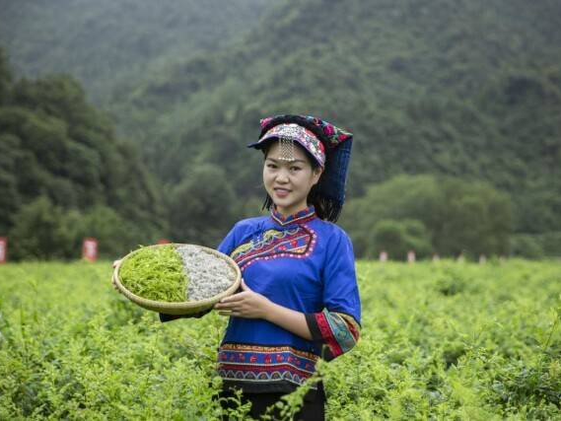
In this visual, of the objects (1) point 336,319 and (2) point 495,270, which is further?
(2) point 495,270

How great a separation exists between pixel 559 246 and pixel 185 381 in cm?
6594

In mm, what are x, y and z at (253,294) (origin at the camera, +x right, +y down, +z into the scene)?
(-106, 334, 2295)

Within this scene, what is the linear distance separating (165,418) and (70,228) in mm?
26954

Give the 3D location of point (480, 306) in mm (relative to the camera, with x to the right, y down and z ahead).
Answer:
(2103, 1005, 6002)

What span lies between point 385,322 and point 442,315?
1.68 ft

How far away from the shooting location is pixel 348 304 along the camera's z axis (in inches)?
92.7

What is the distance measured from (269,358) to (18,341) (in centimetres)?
203

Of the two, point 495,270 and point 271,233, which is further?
point 495,270

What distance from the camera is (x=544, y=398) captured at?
3127mm

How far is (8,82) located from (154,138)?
3927cm

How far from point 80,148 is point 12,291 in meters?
32.0

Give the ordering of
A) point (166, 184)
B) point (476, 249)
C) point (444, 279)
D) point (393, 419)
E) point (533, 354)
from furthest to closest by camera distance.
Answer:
point (166, 184) > point (476, 249) > point (444, 279) > point (533, 354) > point (393, 419)

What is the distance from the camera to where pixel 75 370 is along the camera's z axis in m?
3.14

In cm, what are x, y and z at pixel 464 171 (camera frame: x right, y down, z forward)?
(2538, -543, 7866)

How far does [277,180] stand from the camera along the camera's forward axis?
2.55 metres

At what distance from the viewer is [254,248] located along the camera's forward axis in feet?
8.46

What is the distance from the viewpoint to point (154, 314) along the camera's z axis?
4282mm

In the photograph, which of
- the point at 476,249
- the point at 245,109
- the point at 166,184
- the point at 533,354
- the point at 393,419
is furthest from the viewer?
the point at 245,109

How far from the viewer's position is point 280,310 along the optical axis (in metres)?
2.32

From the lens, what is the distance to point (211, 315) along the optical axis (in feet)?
13.1

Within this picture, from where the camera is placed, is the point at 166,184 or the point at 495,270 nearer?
the point at 495,270

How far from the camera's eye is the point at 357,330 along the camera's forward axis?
2370 mm
